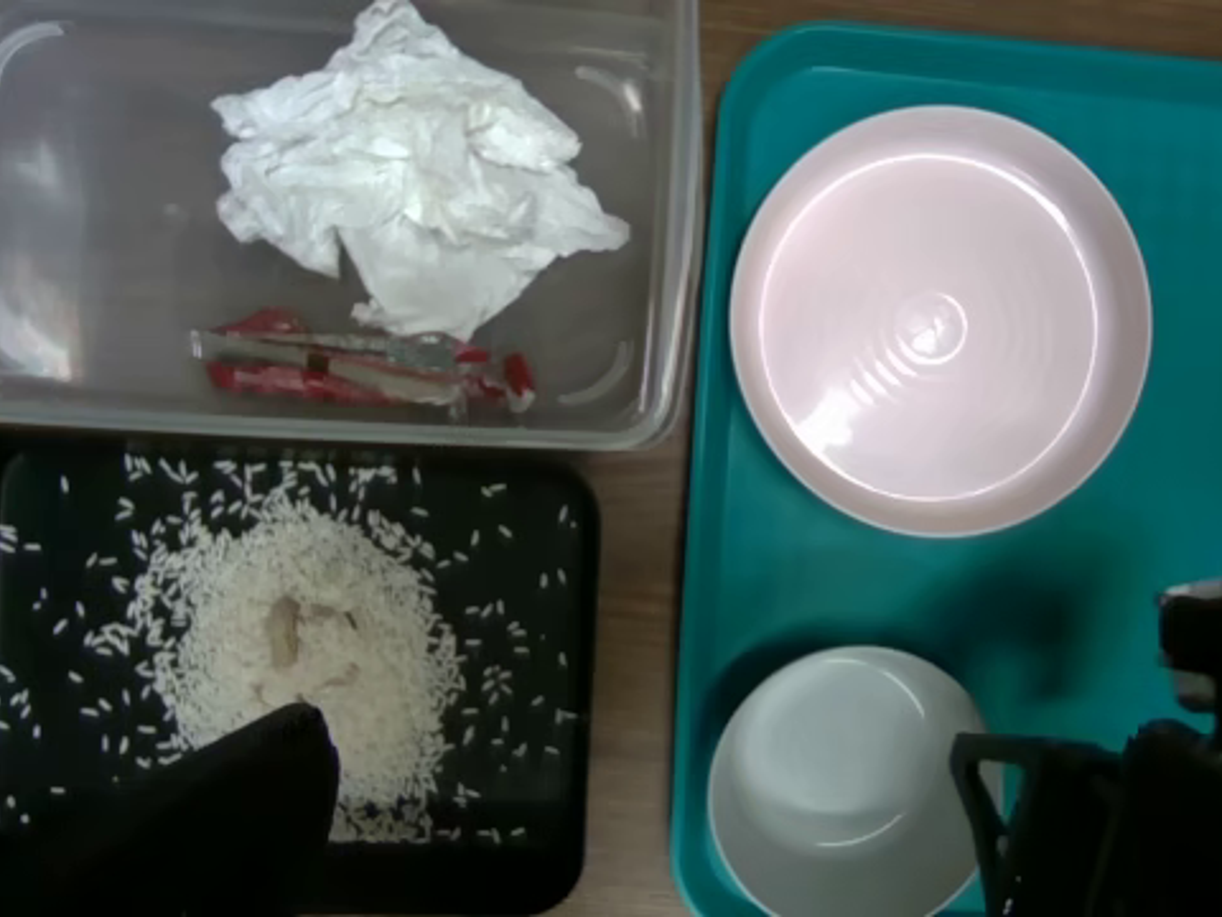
Operator: If the white bowl at x=836, y=806 were pushed a little toward the right edge of the frame, would it get farther from the centre? Return JSON.
Robot: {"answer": "yes"}
Operator: Which of the image's two halves, left or right, should you print if you want the white plate at x=943, y=284 out of the print? Return JSON.
Robot: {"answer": "left"}
